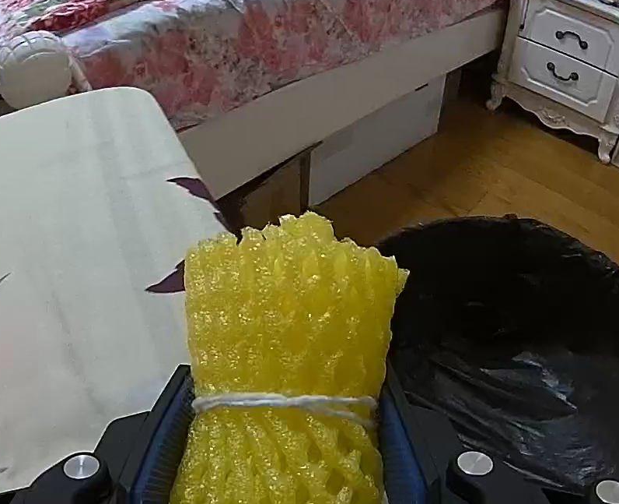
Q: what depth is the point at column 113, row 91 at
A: I'd estimate 33.1 cm.
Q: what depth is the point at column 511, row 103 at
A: I'd estimate 176.7 cm.
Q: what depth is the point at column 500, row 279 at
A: I'd estimate 35.7 cm.
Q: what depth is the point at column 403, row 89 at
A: I'd estimate 121.1 cm.
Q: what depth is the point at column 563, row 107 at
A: I'd estimate 154.1 cm.
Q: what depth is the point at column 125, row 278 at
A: I'd estimate 19.4 cm.
